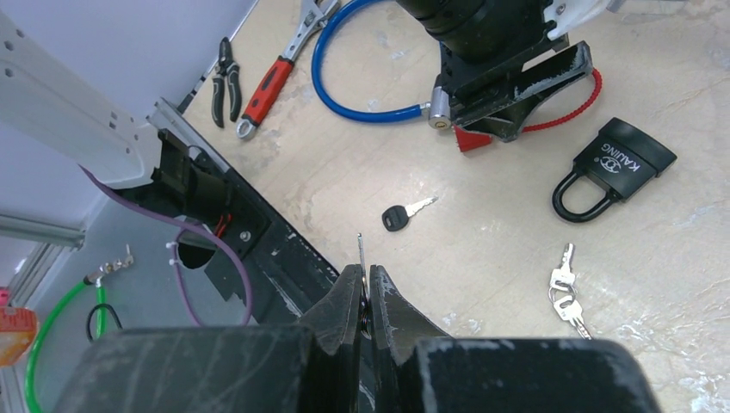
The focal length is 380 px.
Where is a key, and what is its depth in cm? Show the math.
Location: (564, 277)
Edges: (562, 291), (565, 249)
Size in the image = √((565 − 562)² + (291 − 249)²) = 42 px
True size ≈ 3.6 cm
Distance = focal length × true size / size in the image = 380 × 3.6 / 42 = 32.6 cm
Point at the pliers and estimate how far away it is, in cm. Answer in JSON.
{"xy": [229, 68], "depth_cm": 59.7}
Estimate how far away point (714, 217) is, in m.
0.28
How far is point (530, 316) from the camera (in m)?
0.32
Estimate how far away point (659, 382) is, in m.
0.27
